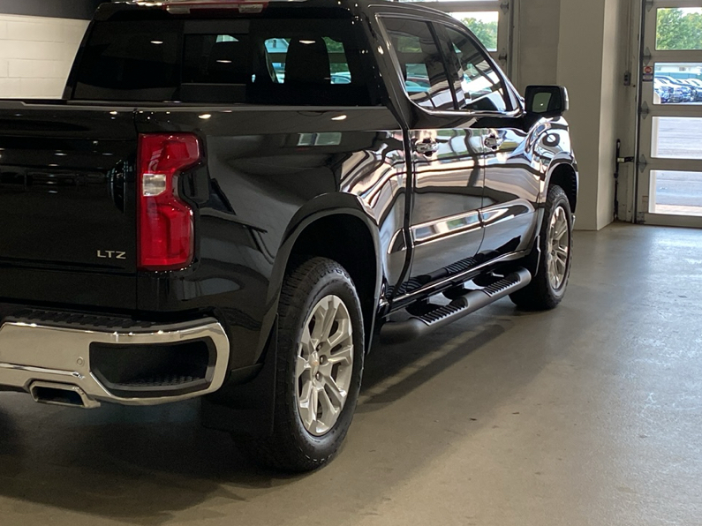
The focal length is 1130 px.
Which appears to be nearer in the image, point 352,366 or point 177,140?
point 177,140

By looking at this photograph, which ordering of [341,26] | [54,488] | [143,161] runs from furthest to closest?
[341,26] > [54,488] > [143,161]

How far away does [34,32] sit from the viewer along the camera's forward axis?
11.3 meters

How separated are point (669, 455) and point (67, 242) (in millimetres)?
2202

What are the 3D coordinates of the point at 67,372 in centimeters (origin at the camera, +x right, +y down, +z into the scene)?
(-73, 28, 287)

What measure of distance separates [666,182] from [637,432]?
739cm

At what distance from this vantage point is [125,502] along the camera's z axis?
3363 millimetres

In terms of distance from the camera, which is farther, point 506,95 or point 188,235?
point 506,95

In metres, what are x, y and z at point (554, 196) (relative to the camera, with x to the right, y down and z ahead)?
(1.13, -0.37, 6.31)

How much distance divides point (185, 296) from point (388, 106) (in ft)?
4.89

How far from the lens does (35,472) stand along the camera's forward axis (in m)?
3.58

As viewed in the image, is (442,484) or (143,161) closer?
(143,161)

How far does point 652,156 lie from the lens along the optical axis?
11.1 m

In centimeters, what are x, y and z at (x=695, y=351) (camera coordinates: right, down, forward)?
(164, 42, 552)

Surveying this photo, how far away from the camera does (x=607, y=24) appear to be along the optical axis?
1027 centimetres

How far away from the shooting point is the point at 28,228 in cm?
300

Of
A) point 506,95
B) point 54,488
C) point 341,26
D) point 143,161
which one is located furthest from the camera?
point 506,95

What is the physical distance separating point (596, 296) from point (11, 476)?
170 inches

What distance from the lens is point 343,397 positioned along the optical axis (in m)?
3.81

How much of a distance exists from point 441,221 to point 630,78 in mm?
7049

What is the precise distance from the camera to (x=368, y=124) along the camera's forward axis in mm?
3907

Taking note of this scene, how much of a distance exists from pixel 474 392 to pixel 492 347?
872mm

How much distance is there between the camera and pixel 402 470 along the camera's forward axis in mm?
3719
